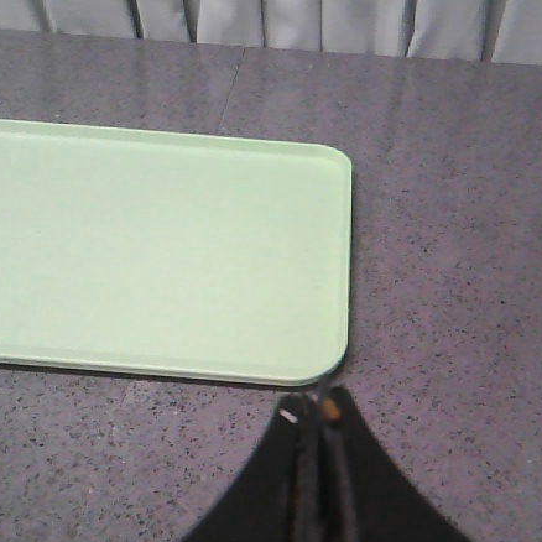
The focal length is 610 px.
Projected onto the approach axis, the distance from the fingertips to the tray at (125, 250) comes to 31.6 cm.
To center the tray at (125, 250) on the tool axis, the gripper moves 13.4 cm left and 6.8 cm down.
